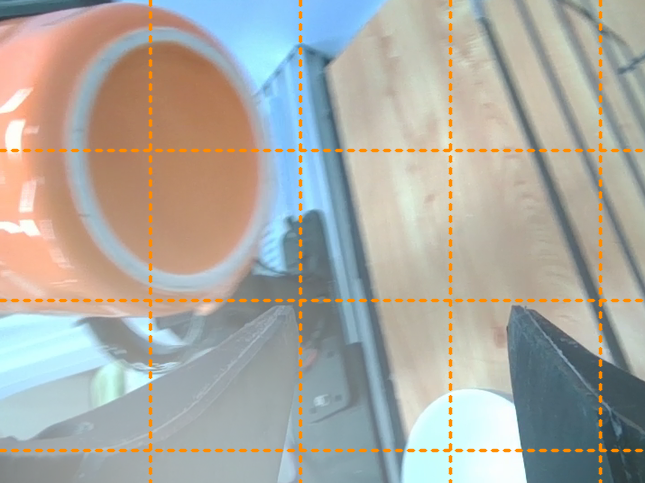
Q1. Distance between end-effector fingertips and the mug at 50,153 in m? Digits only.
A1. 0.088

